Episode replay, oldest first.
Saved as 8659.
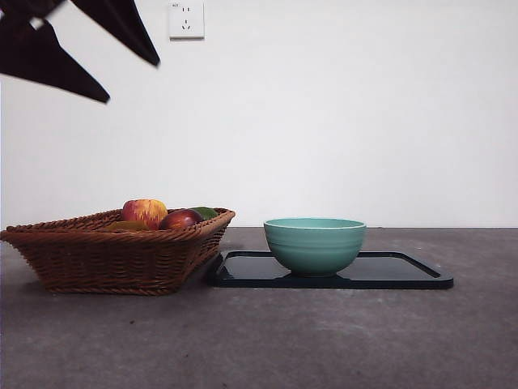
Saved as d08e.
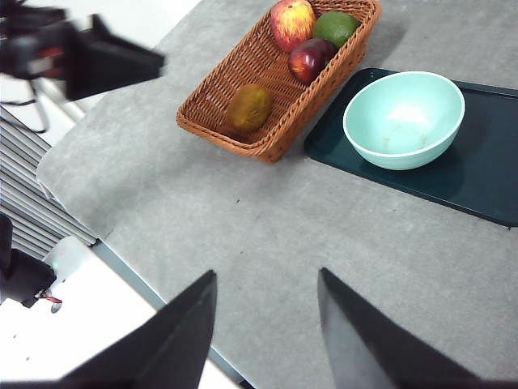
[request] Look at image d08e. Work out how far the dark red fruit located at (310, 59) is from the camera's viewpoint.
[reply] 0.488m
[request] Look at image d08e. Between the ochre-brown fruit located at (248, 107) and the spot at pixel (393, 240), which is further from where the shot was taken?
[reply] the ochre-brown fruit located at (248, 107)
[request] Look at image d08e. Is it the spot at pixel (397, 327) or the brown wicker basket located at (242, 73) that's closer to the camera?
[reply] the spot at pixel (397, 327)
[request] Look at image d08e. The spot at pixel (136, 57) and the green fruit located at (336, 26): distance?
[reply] 0.290m
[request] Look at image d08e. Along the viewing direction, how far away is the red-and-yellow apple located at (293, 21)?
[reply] 0.536m
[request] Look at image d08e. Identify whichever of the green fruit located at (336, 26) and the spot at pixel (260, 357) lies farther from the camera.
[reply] the green fruit located at (336, 26)
